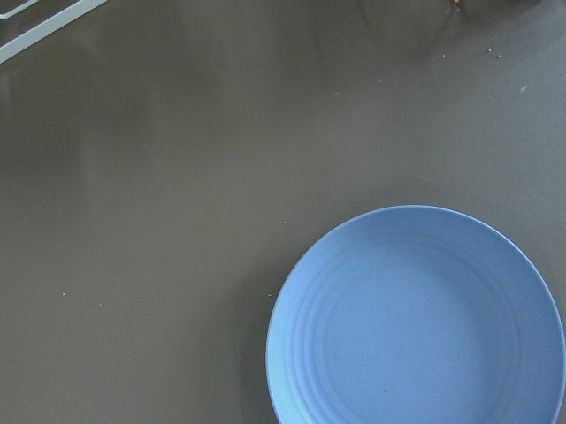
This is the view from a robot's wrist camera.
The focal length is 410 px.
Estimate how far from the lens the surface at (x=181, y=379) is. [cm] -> Estimated at 32.4 cm.
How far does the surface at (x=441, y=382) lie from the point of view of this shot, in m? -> Approximately 0.323 m.
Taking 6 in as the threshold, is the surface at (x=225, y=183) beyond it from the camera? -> yes
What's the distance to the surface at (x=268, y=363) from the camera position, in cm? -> About 30.6 cm.
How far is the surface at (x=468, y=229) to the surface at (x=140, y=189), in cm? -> Estimated: 26.2 cm.
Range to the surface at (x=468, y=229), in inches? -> About 12.5 in from the camera.
